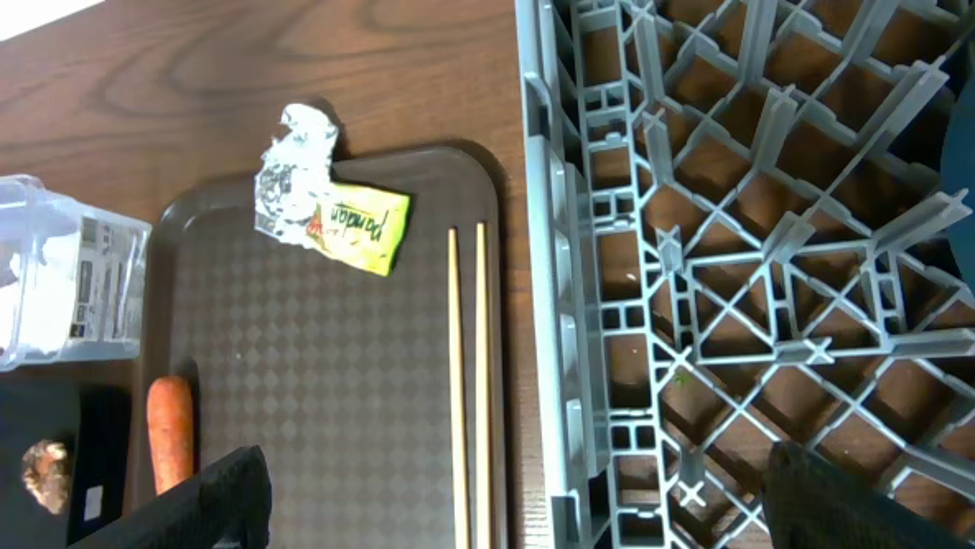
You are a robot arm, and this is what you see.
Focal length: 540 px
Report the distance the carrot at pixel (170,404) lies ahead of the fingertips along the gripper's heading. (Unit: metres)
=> 0.245 m.
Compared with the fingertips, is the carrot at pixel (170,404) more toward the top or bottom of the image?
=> The carrot at pixel (170,404) is nearer the top of the image than the fingertips.
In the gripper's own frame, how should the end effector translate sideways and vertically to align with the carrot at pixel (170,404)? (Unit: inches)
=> Go 10.2 in left and 6.4 in down.
